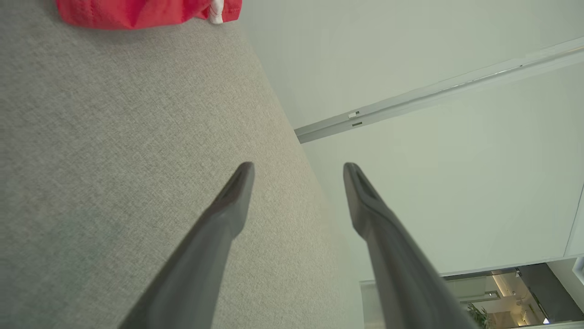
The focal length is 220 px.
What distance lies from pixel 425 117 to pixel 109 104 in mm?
715

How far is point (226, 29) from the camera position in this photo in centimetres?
29.4

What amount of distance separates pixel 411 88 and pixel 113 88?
0.653 metres

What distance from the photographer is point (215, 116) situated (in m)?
0.230

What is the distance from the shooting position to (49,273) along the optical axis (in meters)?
0.099

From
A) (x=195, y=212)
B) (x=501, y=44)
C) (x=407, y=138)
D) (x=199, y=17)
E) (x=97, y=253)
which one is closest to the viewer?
(x=97, y=253)

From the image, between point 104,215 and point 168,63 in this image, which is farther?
point 168,63

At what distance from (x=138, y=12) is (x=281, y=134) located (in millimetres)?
266

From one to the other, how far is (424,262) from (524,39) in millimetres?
722

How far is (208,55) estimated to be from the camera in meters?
0.243

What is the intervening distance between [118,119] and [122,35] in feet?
0.212

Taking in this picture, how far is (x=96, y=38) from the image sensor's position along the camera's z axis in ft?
0.450

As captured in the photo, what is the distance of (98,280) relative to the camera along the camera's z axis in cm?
11.6

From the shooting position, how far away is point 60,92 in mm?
115

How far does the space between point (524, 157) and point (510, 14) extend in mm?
407

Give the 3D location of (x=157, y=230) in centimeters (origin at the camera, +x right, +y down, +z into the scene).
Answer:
(-9.1, 4.9, 15.0)

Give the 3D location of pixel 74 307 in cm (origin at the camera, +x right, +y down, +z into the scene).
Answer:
(-10.9, 7.5, 10.5)

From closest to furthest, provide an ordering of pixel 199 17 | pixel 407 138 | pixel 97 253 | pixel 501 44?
pixel 97 253 → pixel 199 17 → pixel 501 44 → pixel 407 138

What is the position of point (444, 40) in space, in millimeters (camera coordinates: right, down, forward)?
(367, -282, 526)

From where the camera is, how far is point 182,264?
2.43 inches

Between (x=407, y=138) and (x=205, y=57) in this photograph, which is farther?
(x=407, y=138)

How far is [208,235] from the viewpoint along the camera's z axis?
72mm

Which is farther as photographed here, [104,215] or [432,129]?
[432,129]
